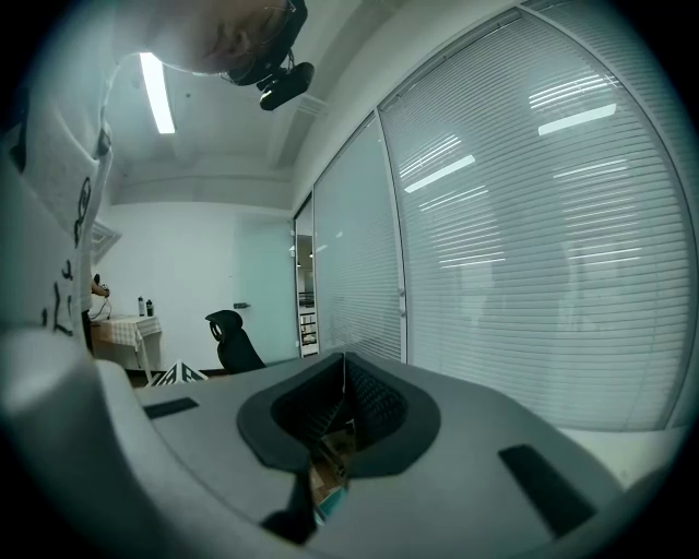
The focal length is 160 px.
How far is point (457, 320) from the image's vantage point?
53.2cm

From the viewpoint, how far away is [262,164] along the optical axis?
2.376 meters

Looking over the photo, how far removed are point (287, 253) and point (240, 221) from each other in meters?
0.885

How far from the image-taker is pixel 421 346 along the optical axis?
0.658 m

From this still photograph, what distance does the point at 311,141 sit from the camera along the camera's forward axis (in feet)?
5.947

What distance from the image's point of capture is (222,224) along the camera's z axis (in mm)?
2014

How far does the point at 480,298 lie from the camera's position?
466 mm

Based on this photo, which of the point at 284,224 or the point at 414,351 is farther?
the point at 284,224

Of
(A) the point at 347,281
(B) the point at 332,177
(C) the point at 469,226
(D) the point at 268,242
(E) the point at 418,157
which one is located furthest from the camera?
(D) the point at 268,242

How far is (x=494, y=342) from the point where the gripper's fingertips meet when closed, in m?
0.593

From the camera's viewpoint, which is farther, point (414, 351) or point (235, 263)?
point (235, 263)

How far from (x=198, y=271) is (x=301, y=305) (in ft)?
5.240

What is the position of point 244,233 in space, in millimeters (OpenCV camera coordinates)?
(-1573, -621, 2168)

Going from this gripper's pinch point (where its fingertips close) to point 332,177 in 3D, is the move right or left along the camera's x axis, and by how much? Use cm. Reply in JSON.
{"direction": "left", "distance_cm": 14.8}

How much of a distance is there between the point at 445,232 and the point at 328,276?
3.375 feet

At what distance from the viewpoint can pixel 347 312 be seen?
1.165 m

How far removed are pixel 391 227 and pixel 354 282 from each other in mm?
444

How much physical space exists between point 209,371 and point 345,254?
2487 mm

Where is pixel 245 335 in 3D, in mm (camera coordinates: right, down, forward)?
(-702, 409, 960)

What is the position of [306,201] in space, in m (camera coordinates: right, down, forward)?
(-0.574, -0.968, 2.028)

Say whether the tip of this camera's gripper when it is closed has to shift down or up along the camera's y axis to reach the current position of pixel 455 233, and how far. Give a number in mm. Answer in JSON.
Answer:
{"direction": "up", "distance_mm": 206}

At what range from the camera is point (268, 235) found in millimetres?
2350

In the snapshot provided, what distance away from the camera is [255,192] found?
229.3 cm

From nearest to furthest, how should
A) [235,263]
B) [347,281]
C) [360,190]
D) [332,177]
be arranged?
[360,190] < [347,281] < [332,177] < [235,263]

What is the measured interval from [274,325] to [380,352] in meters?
1.921

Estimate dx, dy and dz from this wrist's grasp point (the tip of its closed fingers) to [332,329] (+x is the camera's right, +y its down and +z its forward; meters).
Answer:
(-0.142, 0.415, 1.265)

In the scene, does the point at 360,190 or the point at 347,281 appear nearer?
the point at 360,190
